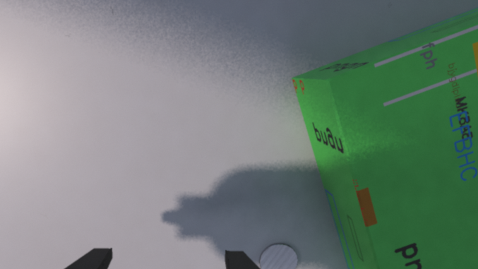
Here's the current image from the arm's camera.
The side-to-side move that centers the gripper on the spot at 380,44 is 9.4 cm right.
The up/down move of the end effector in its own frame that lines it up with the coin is 2.4 cm down.
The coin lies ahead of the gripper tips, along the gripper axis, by 4.0 cm.
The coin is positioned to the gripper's right.
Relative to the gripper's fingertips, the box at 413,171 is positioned 9.2 cm right, 3.3 cm up and 0.1 cm forward.
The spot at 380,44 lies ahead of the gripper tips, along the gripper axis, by 4.3 cm.
